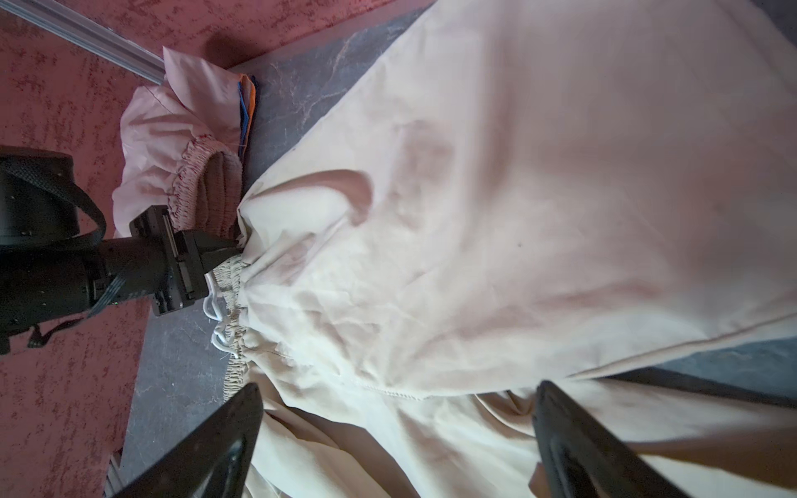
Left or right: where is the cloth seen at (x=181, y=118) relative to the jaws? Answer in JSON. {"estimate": "left"}
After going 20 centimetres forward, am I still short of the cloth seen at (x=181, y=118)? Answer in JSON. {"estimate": true}
